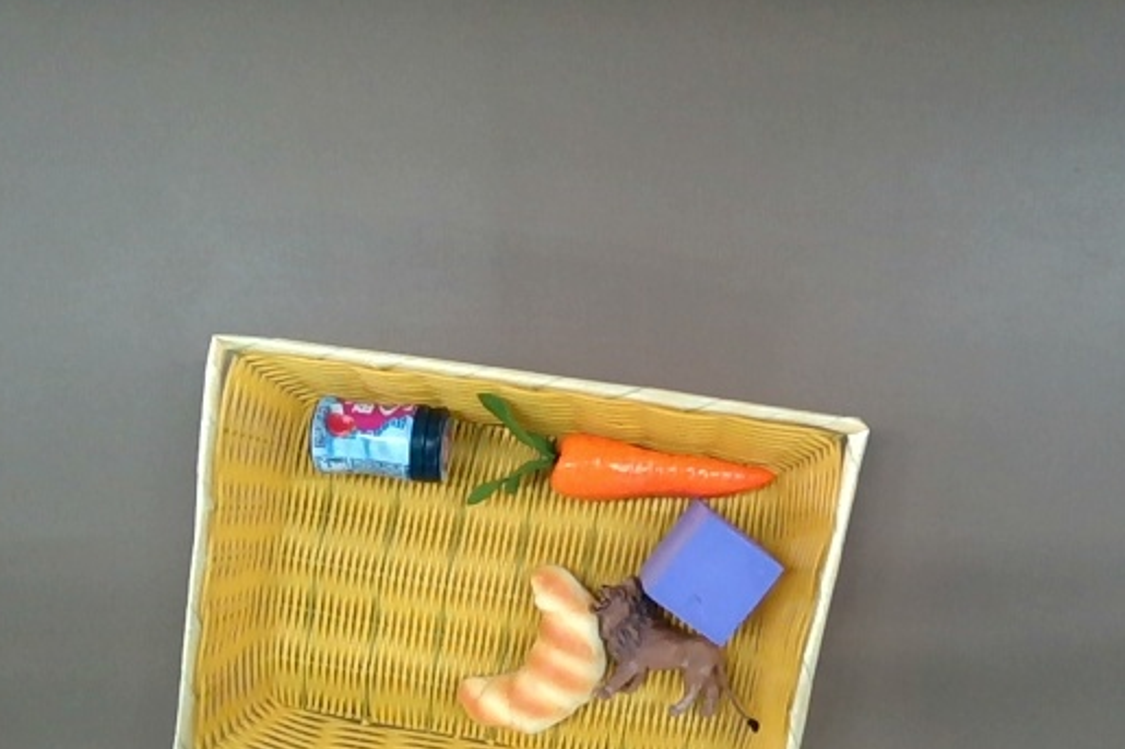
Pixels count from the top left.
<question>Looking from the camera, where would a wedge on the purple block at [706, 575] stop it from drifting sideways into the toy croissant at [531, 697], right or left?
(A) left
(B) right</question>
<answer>A</answer>
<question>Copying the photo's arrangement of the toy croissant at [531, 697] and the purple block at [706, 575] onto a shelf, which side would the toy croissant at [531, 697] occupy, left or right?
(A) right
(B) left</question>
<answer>B</answer>
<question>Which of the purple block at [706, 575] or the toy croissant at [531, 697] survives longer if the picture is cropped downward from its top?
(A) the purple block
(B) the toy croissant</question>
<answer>B</answer>
